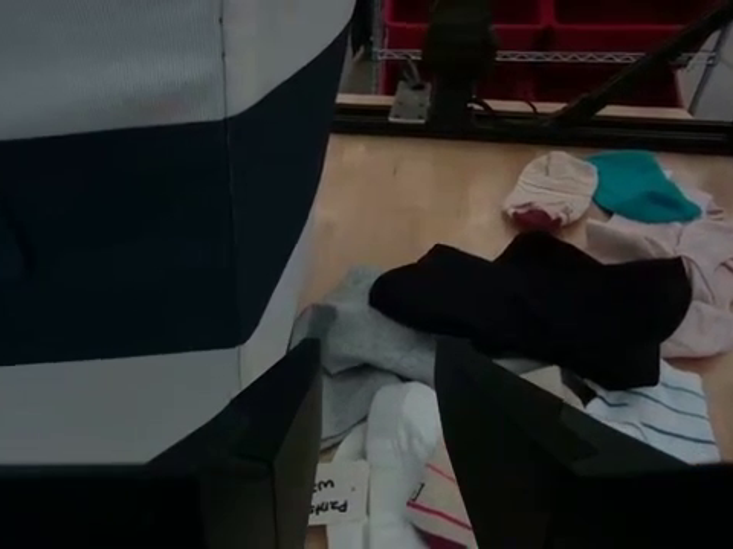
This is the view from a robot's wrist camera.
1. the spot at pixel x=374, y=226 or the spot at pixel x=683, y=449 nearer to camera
The spot at pixel x=683, y=449.
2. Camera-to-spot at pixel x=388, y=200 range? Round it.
Approx. 53 centimetres.
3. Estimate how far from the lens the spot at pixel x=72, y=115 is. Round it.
Approx. 9 centimetres.
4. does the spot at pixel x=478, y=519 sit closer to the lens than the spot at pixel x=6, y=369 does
Yes.
